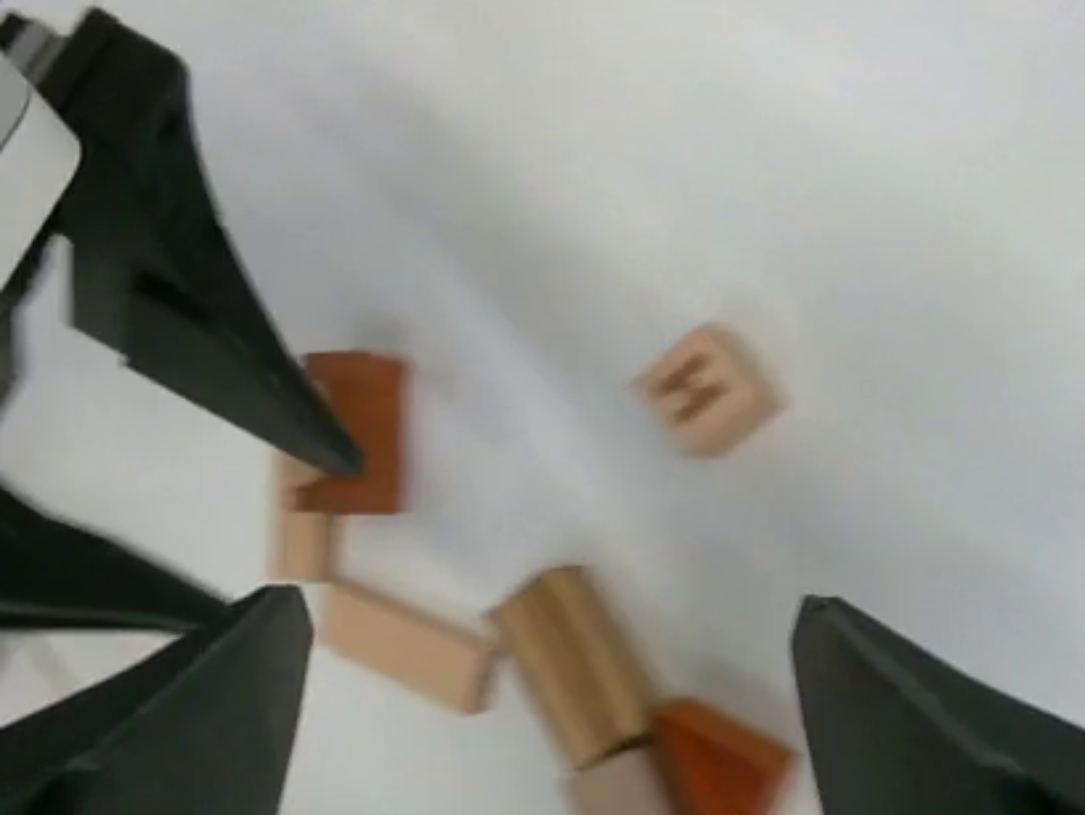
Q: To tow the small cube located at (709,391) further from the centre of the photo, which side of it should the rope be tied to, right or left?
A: right
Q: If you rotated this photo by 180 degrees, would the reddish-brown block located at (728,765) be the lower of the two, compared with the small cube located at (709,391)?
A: no
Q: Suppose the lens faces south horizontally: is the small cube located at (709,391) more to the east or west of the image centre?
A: west
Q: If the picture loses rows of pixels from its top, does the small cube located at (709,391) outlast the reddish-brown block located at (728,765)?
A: no
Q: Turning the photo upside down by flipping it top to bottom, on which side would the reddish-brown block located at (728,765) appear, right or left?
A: right
